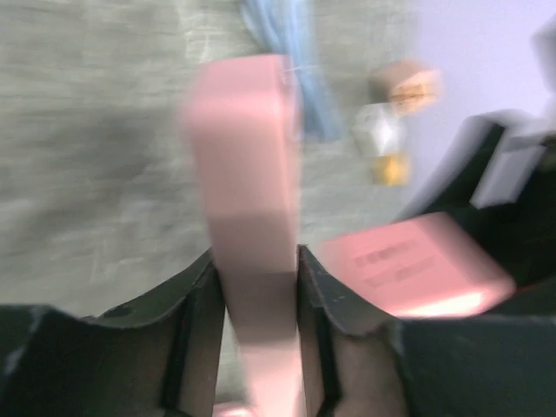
[request] Need to know how much deeper the point at 328,134 is than the point at 532,244. Answer in mm. Use a full sentence.
[reply] The distance from the camera to the point at 328,134 minus the distance to the point at 532,244 comes out to 258 mm.
[request] Say the depth of the point at 161,151. Answer in mm. Use a full sentence.
[reply] Along the camera's viewing axis, the point at 161,151 is 242 mm out.
[request] If I'm looking through this camera, how far away is the point at 517,171 in mm? Use a full sentence.
[reply] The range from the camera to the point at 517,171 is 175 mm.
[request] how far away is the point at 328,134 from the point at 161,151
Answer in mm. Use a full sentence.
[reply] Taking depth into account, the point at 161,151 and the point at 328,134 are 241 mm apart.
[request] What's the camera depth reading for the point at 158,227 in mm? Use a full sentence.
[reply] Along the camera's viewing axis, the point at 158,227 is 247 mm out.
[request] How far back from the lens is the point at 218,91 in mm? Use a full sentence.
[reply] In this image, the depth of the point at 218,91 is roughly 88 mm.
[request] what is distance of the point at 216,106 to the camera
Answer in mm. Use a full sentence.
[reply] In this image, the depth of the point at 216,106 is roughly 86 mm.
